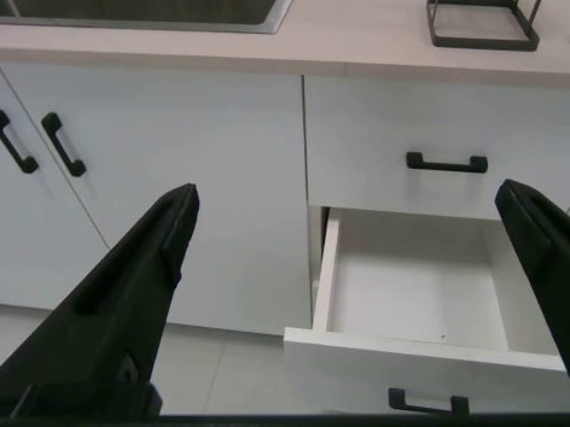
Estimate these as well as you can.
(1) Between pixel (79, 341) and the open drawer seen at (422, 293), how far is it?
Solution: 68.8 cm.
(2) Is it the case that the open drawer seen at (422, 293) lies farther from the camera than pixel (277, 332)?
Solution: Nope.
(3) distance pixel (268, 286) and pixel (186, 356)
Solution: 37.5 cm.
